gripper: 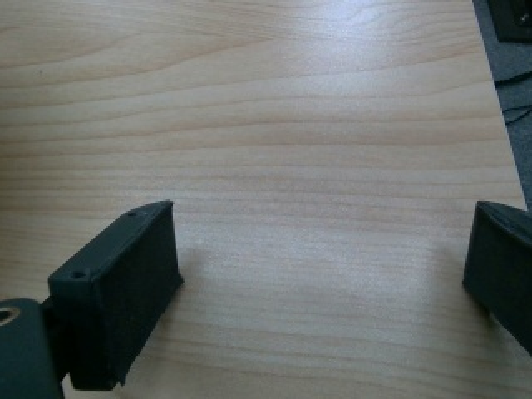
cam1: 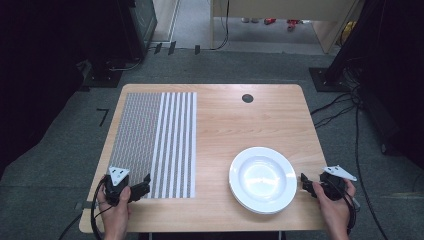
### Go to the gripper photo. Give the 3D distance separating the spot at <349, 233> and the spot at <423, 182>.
3.1 cm

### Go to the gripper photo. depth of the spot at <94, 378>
6.6 cm

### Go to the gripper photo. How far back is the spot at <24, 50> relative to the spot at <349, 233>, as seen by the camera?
4.7 cm

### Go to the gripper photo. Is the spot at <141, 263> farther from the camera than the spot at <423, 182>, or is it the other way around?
The spot at <423, 182>

